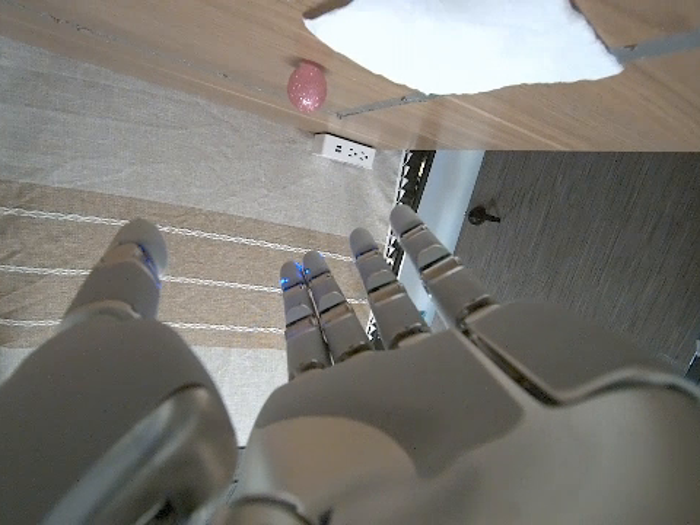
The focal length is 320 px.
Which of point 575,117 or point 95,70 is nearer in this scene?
point 575,117

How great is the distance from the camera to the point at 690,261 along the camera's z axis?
1256 millimetres

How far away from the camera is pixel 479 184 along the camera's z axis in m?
1.78

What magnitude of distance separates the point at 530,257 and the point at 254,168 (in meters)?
1.37

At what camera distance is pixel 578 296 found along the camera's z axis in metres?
1.48

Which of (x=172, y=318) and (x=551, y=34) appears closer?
(x=551, y=34)

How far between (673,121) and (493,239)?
1.51 m

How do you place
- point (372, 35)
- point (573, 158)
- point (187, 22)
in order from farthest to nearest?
point (573, 158) > point (187, 22) > point (372, 35)

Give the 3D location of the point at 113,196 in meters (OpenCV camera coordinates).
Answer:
(-0.502, -0.129, 0.637)

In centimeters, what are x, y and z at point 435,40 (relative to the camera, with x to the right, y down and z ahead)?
(5.4, -13.3, 22.2)

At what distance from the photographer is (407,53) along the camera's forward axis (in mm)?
245

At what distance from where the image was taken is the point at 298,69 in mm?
332

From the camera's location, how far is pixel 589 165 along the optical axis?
1456mm

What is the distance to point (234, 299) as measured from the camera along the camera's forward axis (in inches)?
31.72

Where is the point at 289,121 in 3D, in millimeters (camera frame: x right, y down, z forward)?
(-139, -288, 720)

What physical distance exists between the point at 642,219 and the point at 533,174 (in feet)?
1.39

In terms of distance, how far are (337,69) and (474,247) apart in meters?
1.61

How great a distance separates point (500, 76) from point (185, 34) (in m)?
0.30

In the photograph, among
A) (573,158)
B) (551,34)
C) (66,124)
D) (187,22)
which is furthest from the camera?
(573,158)

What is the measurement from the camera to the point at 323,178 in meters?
0.83

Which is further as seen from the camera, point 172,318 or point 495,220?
point 495,220

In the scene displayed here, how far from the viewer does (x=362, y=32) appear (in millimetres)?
228

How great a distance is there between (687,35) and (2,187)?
91.0 cm
